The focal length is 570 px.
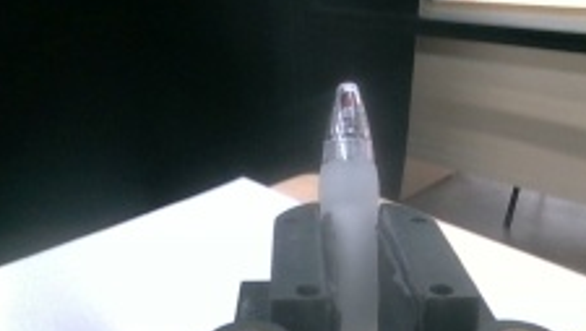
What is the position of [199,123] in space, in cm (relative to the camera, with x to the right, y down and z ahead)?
(-18.1, -7.9, 111.4)

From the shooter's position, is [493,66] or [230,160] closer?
[230,160]

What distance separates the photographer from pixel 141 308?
0.431 metres

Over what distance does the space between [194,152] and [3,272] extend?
0.633m

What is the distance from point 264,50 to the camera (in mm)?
1162

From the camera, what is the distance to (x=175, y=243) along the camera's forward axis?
52.5cm

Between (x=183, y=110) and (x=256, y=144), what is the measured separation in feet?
0.565

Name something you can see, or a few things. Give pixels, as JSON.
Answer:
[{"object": "pen", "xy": [347, 152]}]

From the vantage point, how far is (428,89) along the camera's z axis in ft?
5.465

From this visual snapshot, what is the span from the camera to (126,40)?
1.016 m

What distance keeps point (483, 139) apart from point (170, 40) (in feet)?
3.030

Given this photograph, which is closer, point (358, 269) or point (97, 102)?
point (358, 269)

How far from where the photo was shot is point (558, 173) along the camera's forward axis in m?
1.443

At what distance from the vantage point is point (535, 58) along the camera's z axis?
4.635 ft

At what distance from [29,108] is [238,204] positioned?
1.780 ft

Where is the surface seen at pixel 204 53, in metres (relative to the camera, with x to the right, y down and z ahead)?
(-0.167, -0.210, 1.097)

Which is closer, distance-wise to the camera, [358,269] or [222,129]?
[358,269]

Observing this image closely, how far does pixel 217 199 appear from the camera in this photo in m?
0.608
